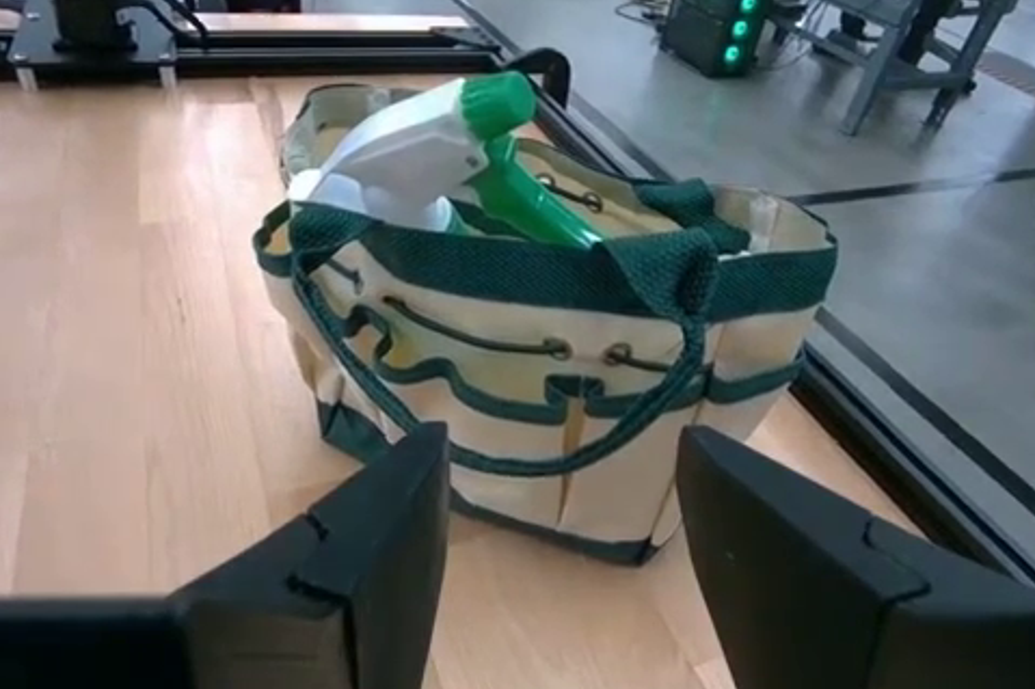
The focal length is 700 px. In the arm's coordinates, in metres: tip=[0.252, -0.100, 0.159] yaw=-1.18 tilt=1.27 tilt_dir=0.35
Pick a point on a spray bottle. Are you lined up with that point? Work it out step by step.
Spray bottle: at (435, 145)
Going straight down, the gripper lands: below the image
Gap right in the image ≈ -0.032 m
Gap up in the image ≈ 0.124 m
Image right, in the arm's axes = (cos(yaw), sin(yaw)) = (cos(-1.18), sin(-1.18)) = (0.381, -0.925)
Image up, in the arm's axes = (-sin(yaw), cos(yaw)) = (0.925, 0.381)
Move = gap right × image right + gap up × image up = -0.032 × (0.381, -0.925) + 0.124 × (0.925, 0.381) = (0.103, 0.077) m
Goal = tip + move = (0.252, -0.100) + (0.103, 0.077) = (0.355, -0.023) m
Distance to move = √(0.103² + 0.077²) = 0.129 m
Lined up (within 0.02 m)? 0.129 ≥ 0.02, so no
